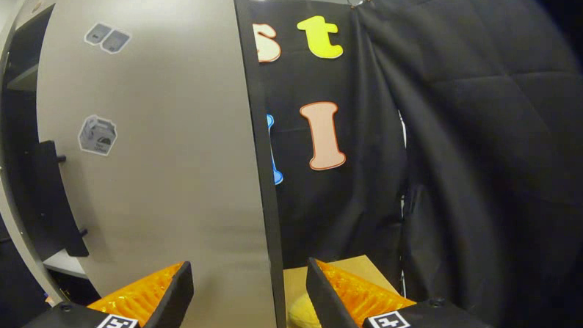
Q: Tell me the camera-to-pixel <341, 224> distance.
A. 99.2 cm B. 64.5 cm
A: A
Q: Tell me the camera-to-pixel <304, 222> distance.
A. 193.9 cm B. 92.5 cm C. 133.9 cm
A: B
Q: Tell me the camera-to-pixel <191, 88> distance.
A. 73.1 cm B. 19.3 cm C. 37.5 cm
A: B
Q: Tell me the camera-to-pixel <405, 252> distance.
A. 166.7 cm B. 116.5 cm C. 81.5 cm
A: C
